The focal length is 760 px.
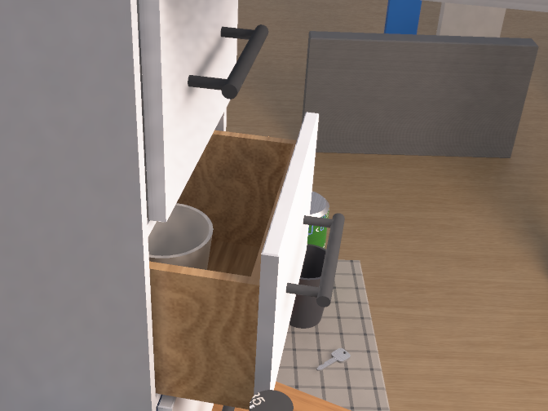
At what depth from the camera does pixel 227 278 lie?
523mm

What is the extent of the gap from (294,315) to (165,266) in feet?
1.331

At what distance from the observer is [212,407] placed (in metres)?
0.795

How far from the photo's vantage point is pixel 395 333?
2145 mm

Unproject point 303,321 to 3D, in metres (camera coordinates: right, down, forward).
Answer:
(0.036, 0.140, 0.917)

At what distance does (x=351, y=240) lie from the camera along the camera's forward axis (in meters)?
2.509

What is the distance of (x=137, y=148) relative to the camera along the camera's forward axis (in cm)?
45.6

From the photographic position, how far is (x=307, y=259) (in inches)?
36.83

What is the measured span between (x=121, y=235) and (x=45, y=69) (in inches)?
4.65

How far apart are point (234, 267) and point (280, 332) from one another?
0.147 metres

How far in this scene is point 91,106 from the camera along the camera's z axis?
1.463ft

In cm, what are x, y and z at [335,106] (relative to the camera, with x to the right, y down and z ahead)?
(23.4, -37.6, 289.2)

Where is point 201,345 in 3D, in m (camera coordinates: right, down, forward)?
(-0.054, 0.103, 0.558)

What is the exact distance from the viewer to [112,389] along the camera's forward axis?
0.576 metres

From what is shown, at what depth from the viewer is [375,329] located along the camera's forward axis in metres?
2.154

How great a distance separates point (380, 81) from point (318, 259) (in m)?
2.012

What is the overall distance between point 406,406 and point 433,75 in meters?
1.372
